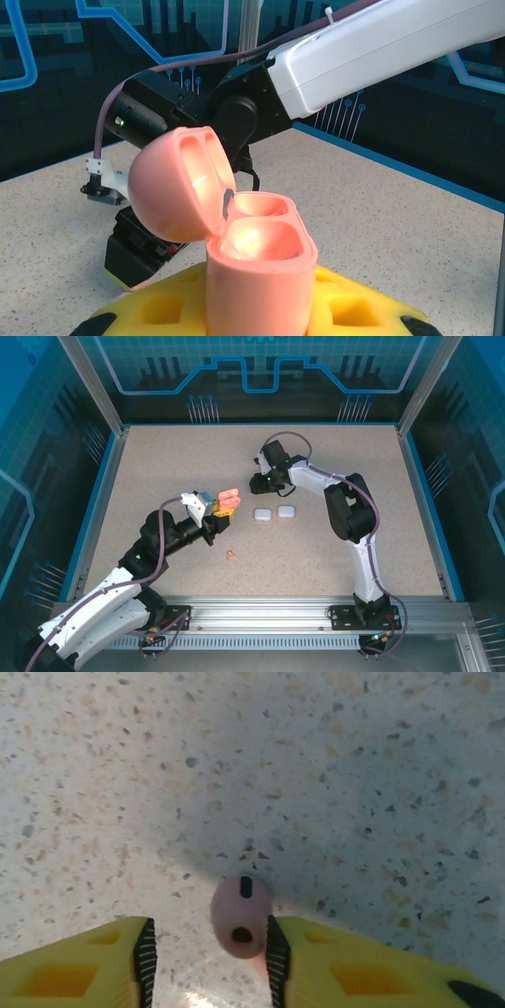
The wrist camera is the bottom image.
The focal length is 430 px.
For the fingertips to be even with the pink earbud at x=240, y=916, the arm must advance 0.008 m.
